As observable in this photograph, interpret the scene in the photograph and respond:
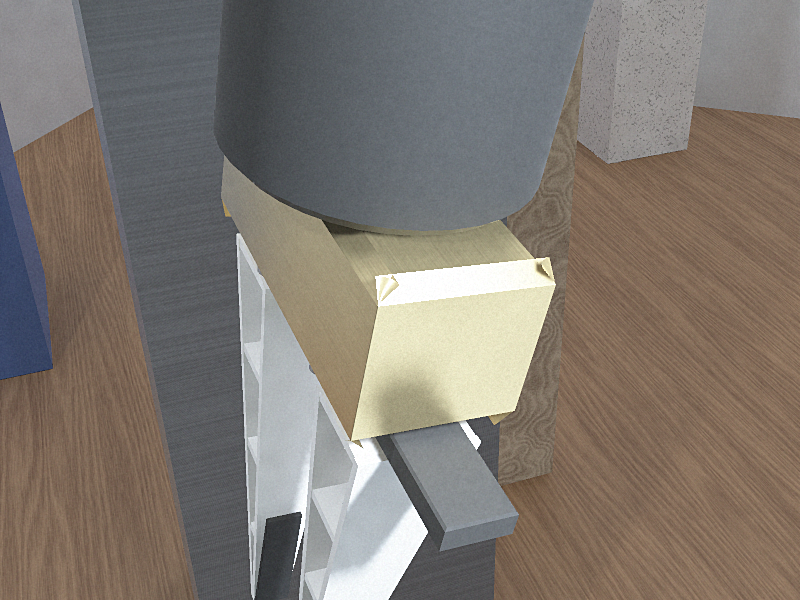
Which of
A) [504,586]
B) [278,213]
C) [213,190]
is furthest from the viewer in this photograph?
[504,586]

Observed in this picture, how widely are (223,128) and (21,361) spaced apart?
1.687m

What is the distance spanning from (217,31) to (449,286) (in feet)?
1.605

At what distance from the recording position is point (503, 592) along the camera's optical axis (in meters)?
1.314

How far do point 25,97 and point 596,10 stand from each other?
57.69 inches

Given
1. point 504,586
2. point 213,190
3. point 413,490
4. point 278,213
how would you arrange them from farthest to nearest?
1. point 504,586
2. point 213,190
3. point 278,213
4. point 413,490

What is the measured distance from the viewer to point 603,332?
1.816 m

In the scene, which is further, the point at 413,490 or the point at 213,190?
the point at 213,190

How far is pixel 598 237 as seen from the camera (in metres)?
2.114

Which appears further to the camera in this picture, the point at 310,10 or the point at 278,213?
the point at 278,213

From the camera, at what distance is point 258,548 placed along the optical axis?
279 millimetres

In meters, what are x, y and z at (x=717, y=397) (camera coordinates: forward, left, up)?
(1.648, -0.528, -0.162)

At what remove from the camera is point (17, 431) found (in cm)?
162.3

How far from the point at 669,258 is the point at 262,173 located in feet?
6.406

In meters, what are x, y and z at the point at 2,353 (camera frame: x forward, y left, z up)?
(1.714, 0.687, -0.093)

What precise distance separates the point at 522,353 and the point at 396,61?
0.060m

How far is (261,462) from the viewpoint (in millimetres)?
258

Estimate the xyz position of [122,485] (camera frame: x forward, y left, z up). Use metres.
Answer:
(1.508, 0.422, -0.282)

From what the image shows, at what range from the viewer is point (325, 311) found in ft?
0.590

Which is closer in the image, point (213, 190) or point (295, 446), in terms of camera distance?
point (295, 446)

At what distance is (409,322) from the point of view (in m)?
0.164

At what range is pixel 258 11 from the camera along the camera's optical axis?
0.155 m

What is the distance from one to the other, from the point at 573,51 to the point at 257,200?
0.250 ft
